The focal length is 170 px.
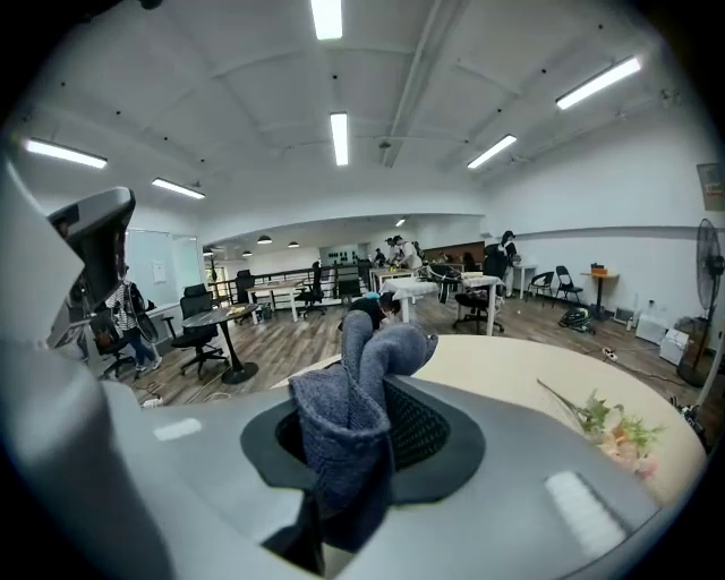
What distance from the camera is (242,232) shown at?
359.4 cm

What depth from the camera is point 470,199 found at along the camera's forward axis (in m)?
3.889

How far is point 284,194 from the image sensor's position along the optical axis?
3.558 meters

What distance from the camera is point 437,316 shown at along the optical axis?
2.789 m

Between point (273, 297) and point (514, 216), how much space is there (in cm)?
615.1

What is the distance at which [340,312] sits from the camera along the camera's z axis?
3626 mm

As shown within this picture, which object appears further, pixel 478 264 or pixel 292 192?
pixel 478 264

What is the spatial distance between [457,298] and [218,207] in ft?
18.721

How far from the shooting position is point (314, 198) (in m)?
3.650

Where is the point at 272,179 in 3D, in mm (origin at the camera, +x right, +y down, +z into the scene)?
(-2170, -2657, 3444)

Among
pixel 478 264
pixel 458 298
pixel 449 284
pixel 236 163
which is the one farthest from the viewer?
pixel 478 264

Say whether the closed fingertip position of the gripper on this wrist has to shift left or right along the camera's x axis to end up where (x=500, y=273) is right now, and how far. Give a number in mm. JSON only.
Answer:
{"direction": "right", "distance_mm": 1829}

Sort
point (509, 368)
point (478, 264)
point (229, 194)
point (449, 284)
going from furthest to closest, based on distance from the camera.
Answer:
point (478, 264)
point (229, 194)
point (449, 284)
point (509, 368)

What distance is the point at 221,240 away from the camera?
3641 mm

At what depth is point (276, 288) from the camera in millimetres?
2967

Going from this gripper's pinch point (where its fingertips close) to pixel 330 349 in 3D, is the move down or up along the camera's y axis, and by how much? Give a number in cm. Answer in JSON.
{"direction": "down", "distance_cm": 71.8}

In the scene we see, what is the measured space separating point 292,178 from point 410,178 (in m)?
2.882

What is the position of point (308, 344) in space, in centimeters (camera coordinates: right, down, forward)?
(-72.6, 76.9, 221.0)

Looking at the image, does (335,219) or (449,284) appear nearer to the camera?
(449,284)

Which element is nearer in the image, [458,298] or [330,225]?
[458,298]

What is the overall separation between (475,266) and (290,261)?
5.946m

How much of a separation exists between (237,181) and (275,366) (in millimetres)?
4526

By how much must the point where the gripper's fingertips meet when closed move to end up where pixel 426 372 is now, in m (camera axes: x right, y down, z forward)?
(0.180, 0.171, 0.308)

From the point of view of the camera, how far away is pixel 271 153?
108.27 inches

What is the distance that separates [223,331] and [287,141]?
135.86 inches

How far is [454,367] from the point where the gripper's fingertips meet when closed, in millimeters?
432

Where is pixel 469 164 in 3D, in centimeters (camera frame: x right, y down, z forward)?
(210.1, -242.2, 255.9)
